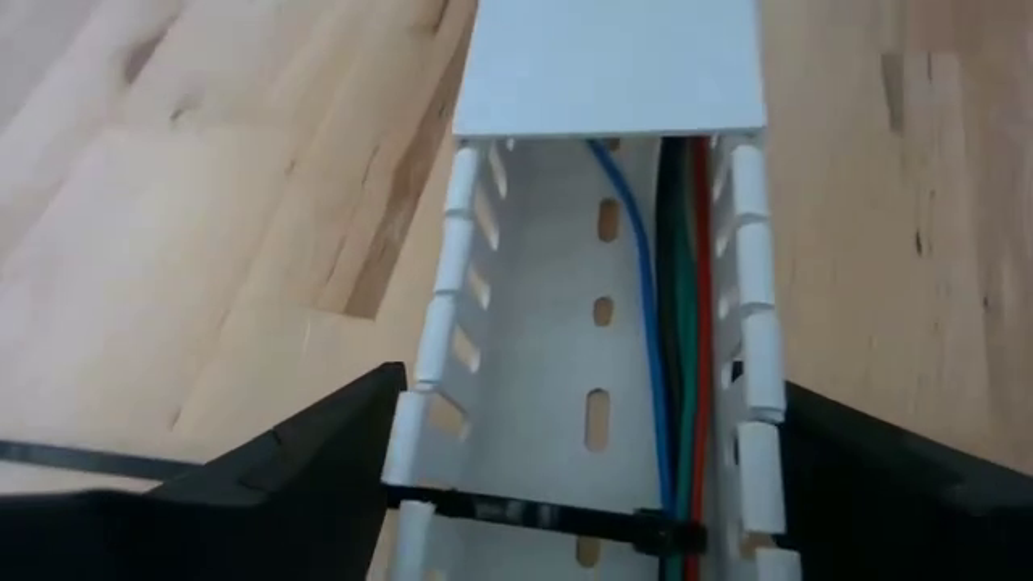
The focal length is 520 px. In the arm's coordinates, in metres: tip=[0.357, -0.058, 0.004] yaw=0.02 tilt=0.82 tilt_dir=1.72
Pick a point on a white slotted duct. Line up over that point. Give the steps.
White slotted duct: pixel (601, 349)
Spot straight below the gripper: (570, 392)
Gap right in the picture ≈ 0.007 m
Gap up in the picture ≈ 0.010 m
Picture right, in the arm's axes = (cos(yaw), sin(yaw)) = (cos(0.02), sin(0.02)) = (1.000, 0.020)
Picture up, in the arm's axes = (-sin(yaw), cos(yaw)) = (-0.020, 1.000)
Move = gap right * picture right + gap up * picture up = 0.007 * (1.000, 0.020) + 0.010 * (-0.020, 1.000) = (0.007, 0.010) m
New position = tip + move = (0.357, -0.058) + (0.007, 0.010) = (0.364, -0.048) m
Distance to move = sqrt(0.007^2 + 0.010^2) = 0.012 m
Already lined up (within 0.02 m)? 0.012 < 0.02, so yes
